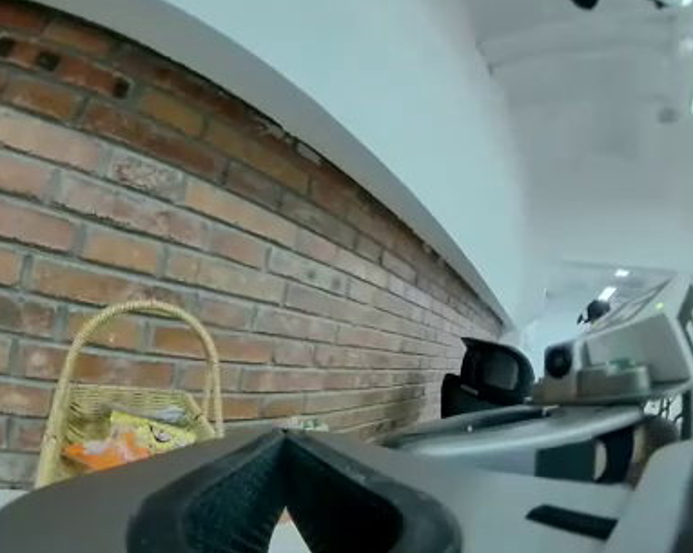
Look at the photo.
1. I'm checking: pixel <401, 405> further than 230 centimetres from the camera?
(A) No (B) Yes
(A) No
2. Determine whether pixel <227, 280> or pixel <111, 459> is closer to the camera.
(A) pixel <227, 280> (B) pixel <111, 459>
(B) pixel <111, 459>
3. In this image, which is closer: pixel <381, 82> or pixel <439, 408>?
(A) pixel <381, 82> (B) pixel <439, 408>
(A) pixel <381, 82>
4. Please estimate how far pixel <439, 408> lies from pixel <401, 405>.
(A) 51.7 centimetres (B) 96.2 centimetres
(A) 51.7 centimetres
